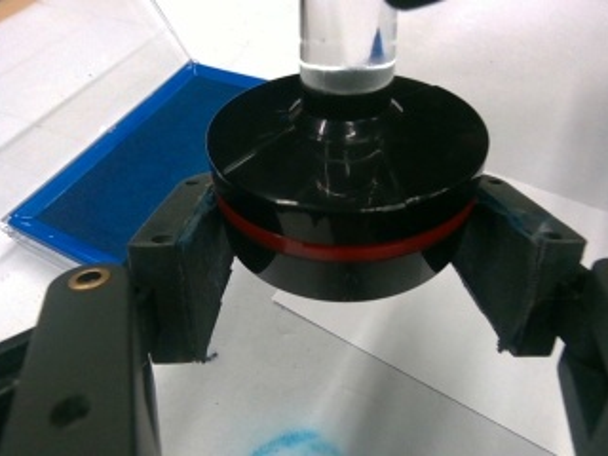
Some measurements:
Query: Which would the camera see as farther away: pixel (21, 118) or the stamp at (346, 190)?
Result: pixel (21, 118)
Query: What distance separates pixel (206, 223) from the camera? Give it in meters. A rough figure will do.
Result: 0.09
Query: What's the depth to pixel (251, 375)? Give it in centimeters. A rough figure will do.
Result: 15
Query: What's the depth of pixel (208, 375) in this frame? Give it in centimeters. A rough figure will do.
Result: 15
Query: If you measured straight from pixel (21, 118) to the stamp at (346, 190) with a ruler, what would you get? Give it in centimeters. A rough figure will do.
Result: 27
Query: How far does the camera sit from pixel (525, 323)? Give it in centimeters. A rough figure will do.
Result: 8
